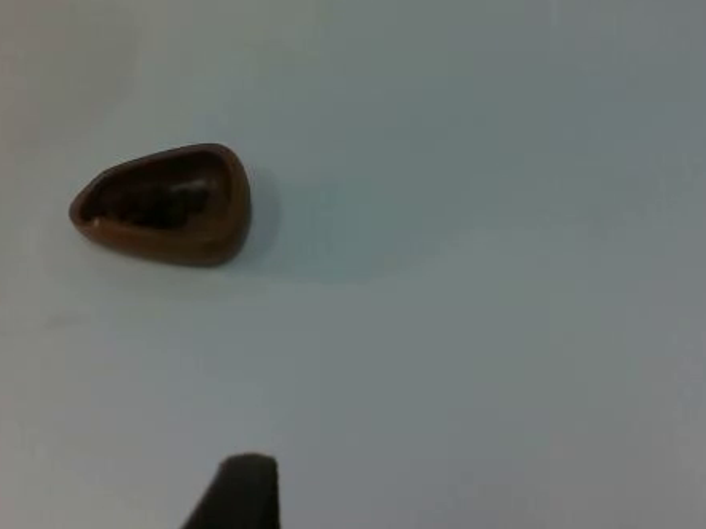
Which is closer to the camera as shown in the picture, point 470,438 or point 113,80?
point 470,438

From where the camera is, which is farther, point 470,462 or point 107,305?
point 107,305

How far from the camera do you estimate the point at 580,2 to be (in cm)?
65.1

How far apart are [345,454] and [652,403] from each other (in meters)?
0.142

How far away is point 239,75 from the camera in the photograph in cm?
60.7

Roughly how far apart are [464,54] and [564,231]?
15.7cm

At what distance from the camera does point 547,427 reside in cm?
44.3

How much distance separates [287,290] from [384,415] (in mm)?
88

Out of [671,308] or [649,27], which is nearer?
[671,308]

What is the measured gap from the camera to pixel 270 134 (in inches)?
22.55

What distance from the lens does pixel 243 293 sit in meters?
0.495

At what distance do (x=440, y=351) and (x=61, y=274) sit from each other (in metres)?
0.201

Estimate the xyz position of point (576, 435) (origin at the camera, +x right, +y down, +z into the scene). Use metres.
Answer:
(0.099, 0.077, 0.440)

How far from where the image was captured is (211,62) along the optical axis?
616 mm

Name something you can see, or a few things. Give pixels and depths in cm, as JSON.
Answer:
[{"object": "cup", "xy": [164, 206], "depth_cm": 50.8}]

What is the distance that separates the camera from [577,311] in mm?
486

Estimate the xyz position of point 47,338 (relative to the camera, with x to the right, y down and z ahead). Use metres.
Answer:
(-0.152, 0.037, 0.478)

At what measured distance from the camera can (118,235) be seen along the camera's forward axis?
1.624 ft
